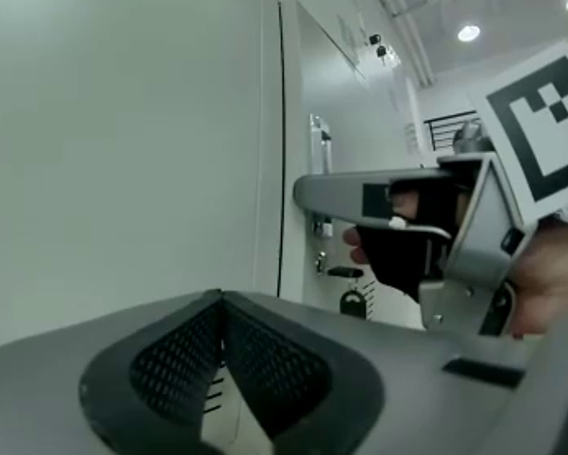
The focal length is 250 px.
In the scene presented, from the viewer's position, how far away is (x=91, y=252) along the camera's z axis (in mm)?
93

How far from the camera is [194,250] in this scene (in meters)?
0.139

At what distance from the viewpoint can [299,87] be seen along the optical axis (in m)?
0.224

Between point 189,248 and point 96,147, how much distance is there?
75mm

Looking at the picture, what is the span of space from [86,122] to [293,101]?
0.608ft

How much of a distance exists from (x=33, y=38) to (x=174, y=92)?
0.083 m

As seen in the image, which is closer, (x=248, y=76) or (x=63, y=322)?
(x=63, y=322)

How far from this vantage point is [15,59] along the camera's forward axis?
51 millimetres

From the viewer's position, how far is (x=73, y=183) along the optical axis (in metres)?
0.083

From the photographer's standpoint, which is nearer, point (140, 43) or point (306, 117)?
point (140, 43)

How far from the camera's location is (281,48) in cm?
21.0

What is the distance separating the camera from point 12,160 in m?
0.061

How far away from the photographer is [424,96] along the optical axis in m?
5.119

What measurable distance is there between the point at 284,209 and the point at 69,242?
15.6 centimetres

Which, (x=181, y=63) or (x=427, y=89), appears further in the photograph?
(x=427, y=89)

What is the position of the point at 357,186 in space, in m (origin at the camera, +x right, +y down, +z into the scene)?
(0.044, -0.024, 0.151)

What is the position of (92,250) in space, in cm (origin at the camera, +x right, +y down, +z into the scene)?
(-8.5, 1.5, 9.4)
